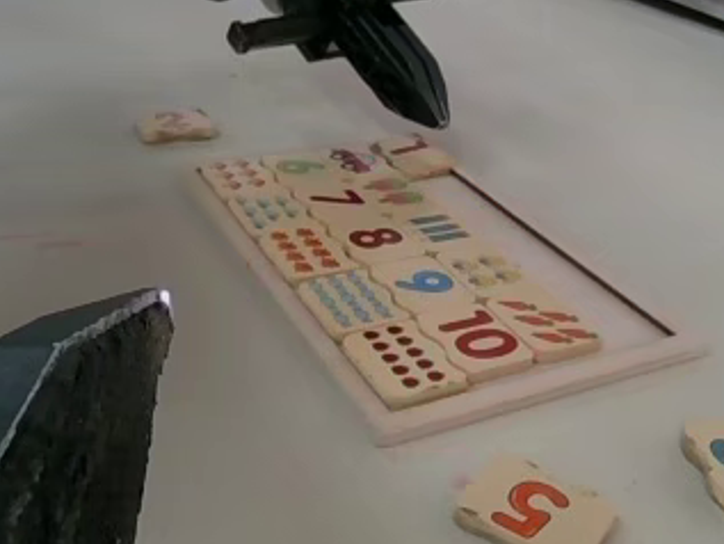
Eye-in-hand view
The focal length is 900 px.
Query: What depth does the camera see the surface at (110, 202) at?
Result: about 368 mm
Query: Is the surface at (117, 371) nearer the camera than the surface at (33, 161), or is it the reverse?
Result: the surface at (117, 371)
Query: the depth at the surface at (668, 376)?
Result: about 286 mm
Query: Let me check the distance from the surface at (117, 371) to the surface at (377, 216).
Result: about 281 mm
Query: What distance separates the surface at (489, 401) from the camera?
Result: about 265 mm
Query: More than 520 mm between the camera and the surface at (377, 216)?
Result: no
